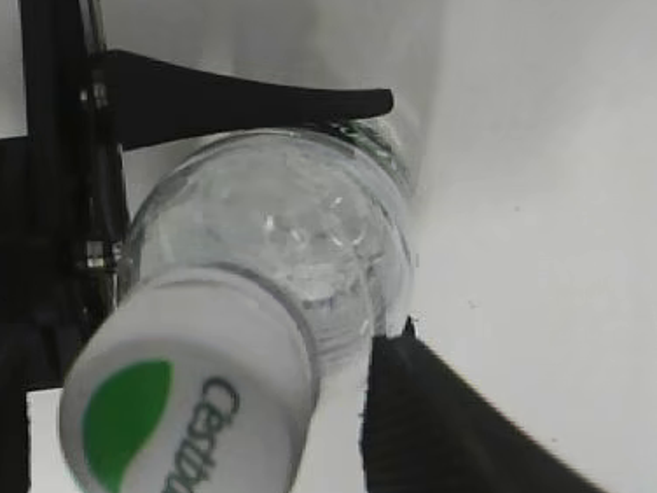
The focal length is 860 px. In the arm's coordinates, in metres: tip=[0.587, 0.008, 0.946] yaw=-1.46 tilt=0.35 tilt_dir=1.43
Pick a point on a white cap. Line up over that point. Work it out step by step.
White cap: at (189, 397)
Going straight down, the gripper lands at: (199, 402)
Error right in the picture ≈ 0.003 m
Error up in the picture ≈ 0.008 m
Picture right, in the arm's axes = (cos(yaw), sin(yaw)) = (cos(-1.46), sin(-1.46)) = (0.111, -0.994)
Picture up, in the arm's axes = (-sin(yaw), cos(yaw)) = (0.994, 0.111)
Move = error right · picture right + error up · picture up = 0.003 · (0.111, -0.994) + 0.008 · (0.994, 0.111) = (0.008, -0.002) m
New position = tip + move = (0.587, 0.008) + (0.008, -0.002) = (0.595, 0.006) m
Distance to move = √(0.008² + (-0.002)²) = 0.008 m
Lined up before moving (within 0.02 m)? 0.008 < 0.02, so yes
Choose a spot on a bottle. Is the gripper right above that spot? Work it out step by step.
Bottle: at (282, 252)
Going straight down, the gripper lands at: (199, 402)
Error right in the picture ≈ 0.002 m
Error up in the picture ≈ 0.006 m
Picture right, in the arm's axes = (cos(yaw), sin(yaw)) = (cos(-1.46), sin(-1.46)) = (0.111, -0.994)
Picture up, in the arm's axes = (-sin(yaw), cos(yaw)) = (0.994, 0.111)
Move = error right · picture right + error up · picture up = 0.002 · (0.111, -0.994) + 0.006 · (0.994, 0.111) = (0.006, -0.001) m
New position = tip + move = (0.587, 0.008) + (0.006, -0.001) = (0.593, 0.007) m
Distance to move = √(0.006² + (-0.001)²) = 0.006 m
Lined up (within 0.02 m)? 0.006 < 0.02, so yes
